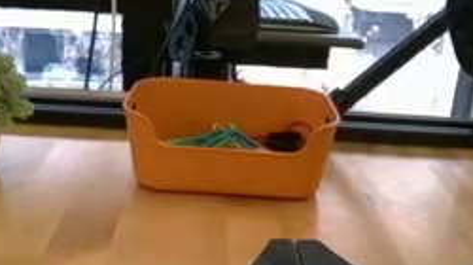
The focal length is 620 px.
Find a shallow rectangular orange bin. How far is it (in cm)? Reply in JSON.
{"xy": [175, 108], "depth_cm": 68.2}
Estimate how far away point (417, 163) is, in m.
0.711
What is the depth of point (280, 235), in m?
0.518
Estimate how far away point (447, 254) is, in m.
0.505
